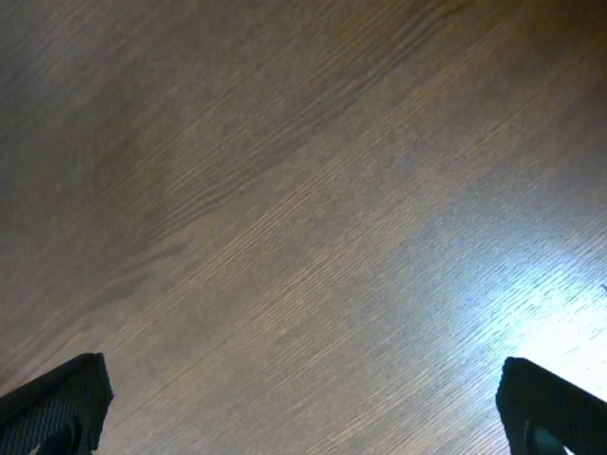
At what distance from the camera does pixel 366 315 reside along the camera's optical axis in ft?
0.991

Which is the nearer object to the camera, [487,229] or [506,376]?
[506,376]

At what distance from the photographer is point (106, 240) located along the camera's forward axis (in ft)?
1.018

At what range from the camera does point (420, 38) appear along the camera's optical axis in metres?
0.295

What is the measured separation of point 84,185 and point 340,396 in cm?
25.1

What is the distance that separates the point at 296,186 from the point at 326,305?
0.296 ft

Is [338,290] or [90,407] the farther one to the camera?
[338,290]

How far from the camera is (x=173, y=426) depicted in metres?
0.312

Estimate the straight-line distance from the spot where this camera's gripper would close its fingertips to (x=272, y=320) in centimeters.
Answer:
21.5

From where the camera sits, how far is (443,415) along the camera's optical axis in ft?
0.988

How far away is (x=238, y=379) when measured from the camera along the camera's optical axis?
308 mm

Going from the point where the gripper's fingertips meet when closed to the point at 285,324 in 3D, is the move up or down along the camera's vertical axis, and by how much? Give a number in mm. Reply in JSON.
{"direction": "down", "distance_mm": 37}

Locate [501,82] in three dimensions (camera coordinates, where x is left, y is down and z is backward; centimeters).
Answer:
(-14.2, -10.4, -29.2)

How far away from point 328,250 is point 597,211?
0.194m

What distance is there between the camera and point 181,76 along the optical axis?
0.304 metres

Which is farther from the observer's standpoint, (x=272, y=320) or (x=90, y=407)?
(x=272, y=320)

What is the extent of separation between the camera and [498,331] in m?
0.298

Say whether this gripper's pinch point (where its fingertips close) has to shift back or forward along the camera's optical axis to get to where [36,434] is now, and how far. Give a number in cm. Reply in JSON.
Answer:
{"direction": "back", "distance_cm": 2.4}

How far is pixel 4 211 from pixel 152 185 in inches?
4.73

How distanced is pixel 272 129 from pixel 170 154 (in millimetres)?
79

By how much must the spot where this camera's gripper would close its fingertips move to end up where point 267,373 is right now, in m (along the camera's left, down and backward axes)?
(0.026, 0.075, -0.212)

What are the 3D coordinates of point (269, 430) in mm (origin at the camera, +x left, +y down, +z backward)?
(25, 153, -308)

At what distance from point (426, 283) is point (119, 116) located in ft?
0.855

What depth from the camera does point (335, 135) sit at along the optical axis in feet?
0.983

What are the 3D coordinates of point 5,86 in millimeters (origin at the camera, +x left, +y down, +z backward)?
(230, -109, -311)
